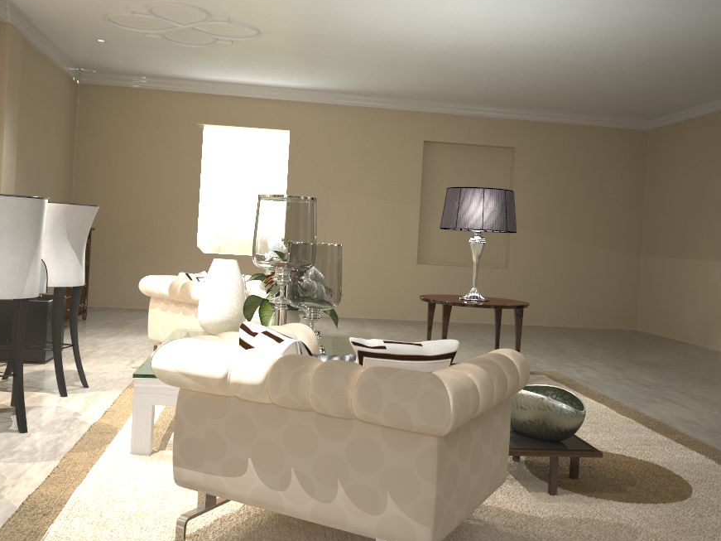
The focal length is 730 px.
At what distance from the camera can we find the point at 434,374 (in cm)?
163

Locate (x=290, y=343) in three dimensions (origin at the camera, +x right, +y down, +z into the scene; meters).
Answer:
(-0.18, 0.18, 1.85)

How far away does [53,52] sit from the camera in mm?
6341

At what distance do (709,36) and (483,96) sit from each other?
2.72 m

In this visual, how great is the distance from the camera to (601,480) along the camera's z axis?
271 centimetres

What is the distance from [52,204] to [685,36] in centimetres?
421

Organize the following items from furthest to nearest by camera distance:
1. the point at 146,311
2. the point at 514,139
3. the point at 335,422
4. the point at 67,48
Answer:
the point at 514,139
the point at 146,311
the point at 67,48
the point at 335,422

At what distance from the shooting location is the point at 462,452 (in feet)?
5.81

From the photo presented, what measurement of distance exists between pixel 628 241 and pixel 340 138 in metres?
3.43

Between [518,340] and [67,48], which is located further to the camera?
[67,48]

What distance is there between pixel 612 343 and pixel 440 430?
5.79 m

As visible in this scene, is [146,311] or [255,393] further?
[146,311]

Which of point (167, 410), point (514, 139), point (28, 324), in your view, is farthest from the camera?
point (514, 139)

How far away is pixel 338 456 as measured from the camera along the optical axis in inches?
68.3

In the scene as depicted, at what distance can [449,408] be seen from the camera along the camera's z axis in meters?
1.56

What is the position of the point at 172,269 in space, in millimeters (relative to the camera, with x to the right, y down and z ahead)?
(-1946, -10, 7587)

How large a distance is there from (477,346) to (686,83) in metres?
2.95

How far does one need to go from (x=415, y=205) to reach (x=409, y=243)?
1.36 ft

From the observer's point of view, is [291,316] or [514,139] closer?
[291,316]

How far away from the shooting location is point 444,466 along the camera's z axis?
1665mm

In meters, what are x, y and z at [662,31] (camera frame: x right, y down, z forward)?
(2.05, -1.62, 4.93)

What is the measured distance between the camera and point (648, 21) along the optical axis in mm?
4720

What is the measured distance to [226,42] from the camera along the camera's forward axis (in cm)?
582
